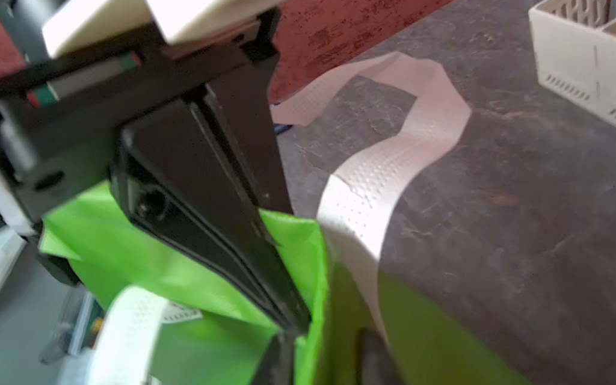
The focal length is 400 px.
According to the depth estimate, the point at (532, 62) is 0.469 m from the camera.
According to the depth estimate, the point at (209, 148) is 0.122 m from the camera.
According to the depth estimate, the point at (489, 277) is 0.334 m from the camera.
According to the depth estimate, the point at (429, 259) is 0.369 m from the camera.
